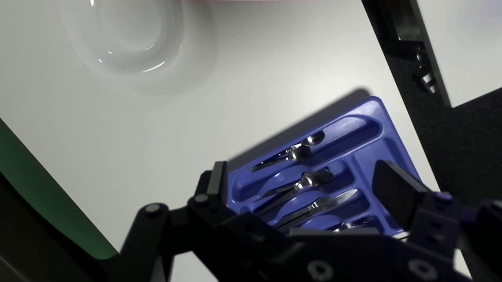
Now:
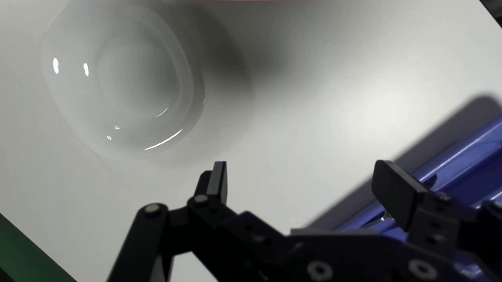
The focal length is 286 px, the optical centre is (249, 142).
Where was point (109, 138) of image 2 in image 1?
[100, 61]
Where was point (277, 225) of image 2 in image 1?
[216, 151]
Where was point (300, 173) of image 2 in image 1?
[239, 116]
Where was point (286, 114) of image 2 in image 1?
[237, 71]
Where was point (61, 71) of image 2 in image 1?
out of view
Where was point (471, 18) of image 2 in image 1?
[365, 34]
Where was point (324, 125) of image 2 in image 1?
[262, 85]
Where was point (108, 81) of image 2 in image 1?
[106, 14]
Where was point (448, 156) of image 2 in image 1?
[332, 121]
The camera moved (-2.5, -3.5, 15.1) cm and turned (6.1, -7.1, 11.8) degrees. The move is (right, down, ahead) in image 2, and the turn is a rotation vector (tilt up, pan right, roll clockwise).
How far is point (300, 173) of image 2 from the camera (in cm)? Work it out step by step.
In image 1: (239, 116)
Lens distortion: small
Without the rotation = (239, 116) rotated by (-6.1, 7.1, -11.8) degrees = (272, 145)
Parallax in x = 272 - 300 = -28 px
Pixels from centre = 272 - 249 = 23 px
Depth = (focal length * move right - pixels from centre * move ahead) / parallax = (286 * (-2.5) - 23 * 15.1) / (-28) = (-715 - 347.3) / (-28) = -1062.3 / (-28) = 37.9 cm
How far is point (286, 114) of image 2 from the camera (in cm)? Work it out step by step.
In image 1: (237, 71)
Lens distortion: small
Without the rotation = (237, 71) rotated by (-6.1, 7.1, -11.8) degrees = (261, 103)
Parallax in x = 261 - 286 = -25 px
Pixels from centre = 261 - 249 = 12 px
Depth = (focal length * move right - pixels from centre * move ahead) / parallax = (286 * (-2.5) - 12 * 15.1) / (-25) = (-715 - 181.2) / (-25) = -896.2 / (-25) = 35.8 cm
